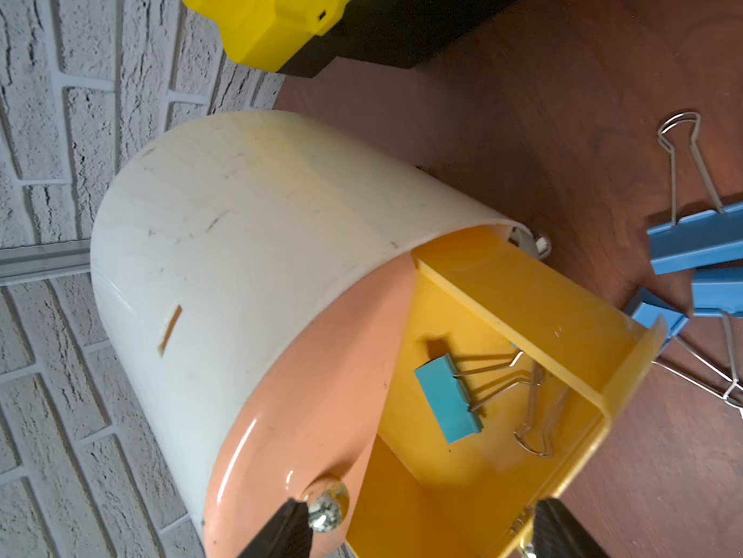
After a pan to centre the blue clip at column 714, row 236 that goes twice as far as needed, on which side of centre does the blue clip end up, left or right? Left
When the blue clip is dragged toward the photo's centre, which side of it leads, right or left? Left
